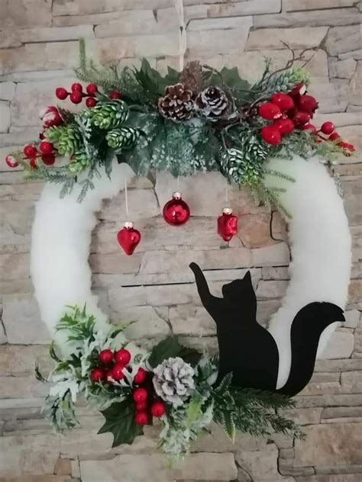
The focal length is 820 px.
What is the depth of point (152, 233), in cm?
94.5
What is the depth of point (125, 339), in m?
0.935
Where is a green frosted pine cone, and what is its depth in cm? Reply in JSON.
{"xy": [108, 114], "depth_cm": 84.3}
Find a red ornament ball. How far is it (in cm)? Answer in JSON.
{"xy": [176, 210], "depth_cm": 88.7}
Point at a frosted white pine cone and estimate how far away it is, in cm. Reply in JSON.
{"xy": [174, 380], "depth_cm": 86.9}
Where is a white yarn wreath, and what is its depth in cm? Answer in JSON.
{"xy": [304, 227], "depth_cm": 89.4}
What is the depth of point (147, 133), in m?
0.870
